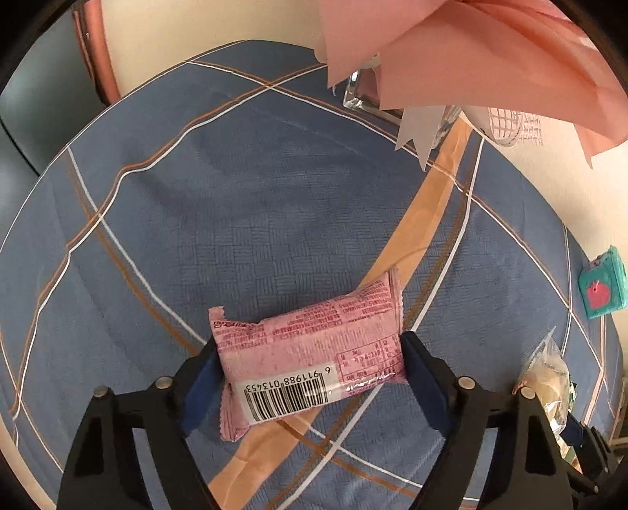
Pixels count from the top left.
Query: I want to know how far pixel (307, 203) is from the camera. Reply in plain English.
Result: Around 15.2 centimetres.
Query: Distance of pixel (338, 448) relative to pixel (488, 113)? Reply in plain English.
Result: Looks like 20.2 centimetres.
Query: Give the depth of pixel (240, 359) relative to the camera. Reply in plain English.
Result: It's 8.6 centimetres away.
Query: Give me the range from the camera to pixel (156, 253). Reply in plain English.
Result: Roughly 12.7 centimetres from the viewpoint.
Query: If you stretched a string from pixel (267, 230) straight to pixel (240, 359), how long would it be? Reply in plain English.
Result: Close to 8.1 centimetres.
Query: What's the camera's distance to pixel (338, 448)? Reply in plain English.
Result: I'd say 10.3 centimetres.
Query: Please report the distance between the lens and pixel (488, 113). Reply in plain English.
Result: The camera is 8.5 centimetres from pixel (488, 113).
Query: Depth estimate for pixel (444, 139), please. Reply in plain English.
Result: Roughly 20.7 centimetres.
